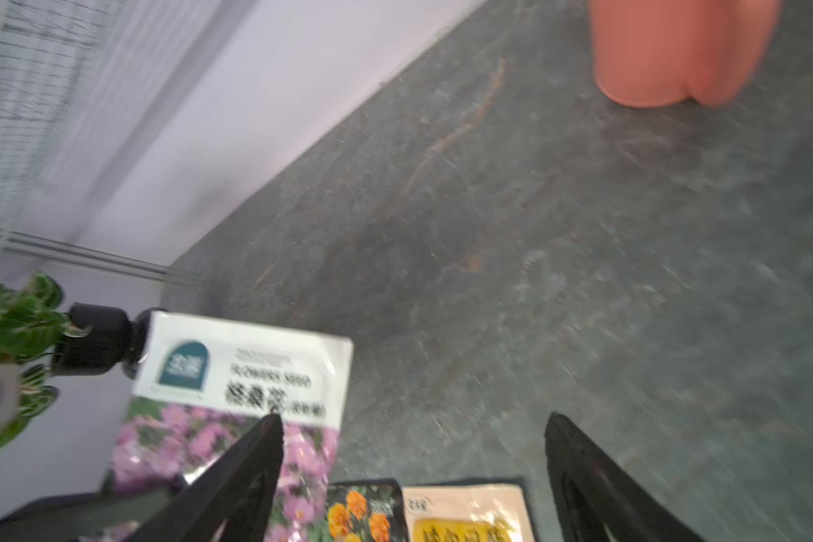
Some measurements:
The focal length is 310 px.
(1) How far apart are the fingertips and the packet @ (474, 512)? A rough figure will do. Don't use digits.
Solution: twenty centimetres
